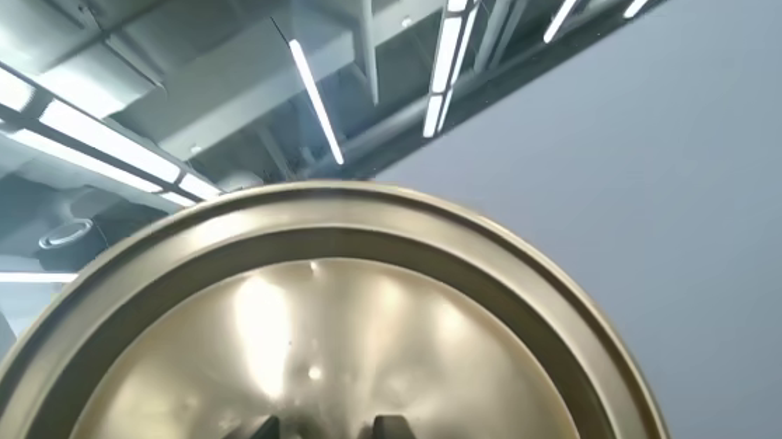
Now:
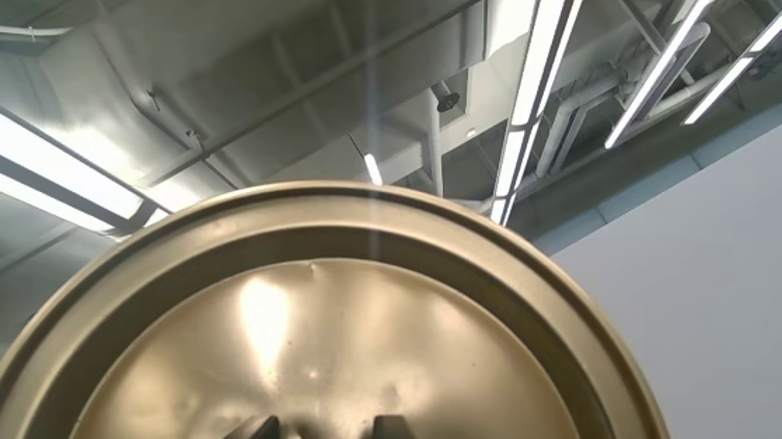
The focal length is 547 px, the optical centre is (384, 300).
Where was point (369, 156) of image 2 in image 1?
[294, 43]
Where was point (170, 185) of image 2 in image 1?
[66, 72]
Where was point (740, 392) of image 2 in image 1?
[662, 258]
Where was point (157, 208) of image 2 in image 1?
[54, 98]
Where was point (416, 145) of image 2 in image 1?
[347, 34]
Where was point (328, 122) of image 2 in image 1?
[246, 1]
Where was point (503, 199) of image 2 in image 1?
[440, 96]
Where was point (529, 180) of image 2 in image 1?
[466, 76]
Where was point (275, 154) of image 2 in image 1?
[188, 39]
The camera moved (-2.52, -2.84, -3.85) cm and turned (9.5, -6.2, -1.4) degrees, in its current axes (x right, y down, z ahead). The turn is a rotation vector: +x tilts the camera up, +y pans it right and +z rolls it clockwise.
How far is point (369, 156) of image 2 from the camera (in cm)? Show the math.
Match in image 1: (294, 43)
Lens distortion: small
Without the rotation = (294, 43) rotated by (-9.5, 6.2, 1.4) degrees = (362, 148)
Disparity in y = 148 − 156 = -8 px, too small to triangulate
Estimated depth ≈ 238.8 cm
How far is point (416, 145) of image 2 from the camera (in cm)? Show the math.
Match in image 1: (347, 34)
Lens distortion: small
Without the rotation = (347, 34) rotated by (-9.5, 6.2, 1.4) degrees = (412, 139)
Disparity in y = 139 − 145 = -6 px, too small to triangulate
Estimated depth ≈ 266.4 cm
